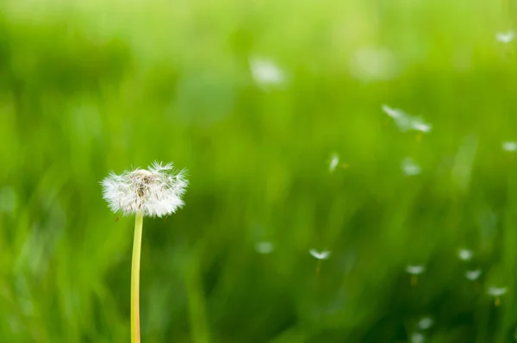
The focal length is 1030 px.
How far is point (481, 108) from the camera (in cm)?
69.6
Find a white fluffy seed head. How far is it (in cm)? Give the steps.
Pixel: (146, 190)
Edges: (102, 194), (186, 187)
Size in pixels = √((186 − 102)² + (194 − 187)²) = 84 px
Real size ≈ 4.0 cm
Distance = focal length × real size ÷ size in pixels = 1030 × 4.0 ÷ 84 = 49.0 cm
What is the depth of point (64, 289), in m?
0.60
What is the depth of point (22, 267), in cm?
61.0
